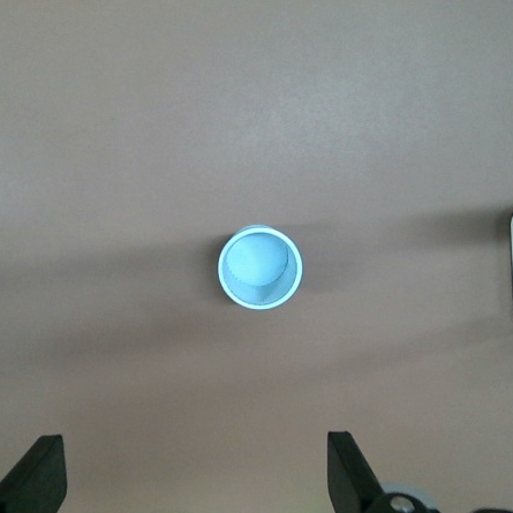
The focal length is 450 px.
Measured from the fingertips in the gripper frame, the blue cup lies 5.6 cm to the right, 2.7 cm up and 41.5 cm forward.
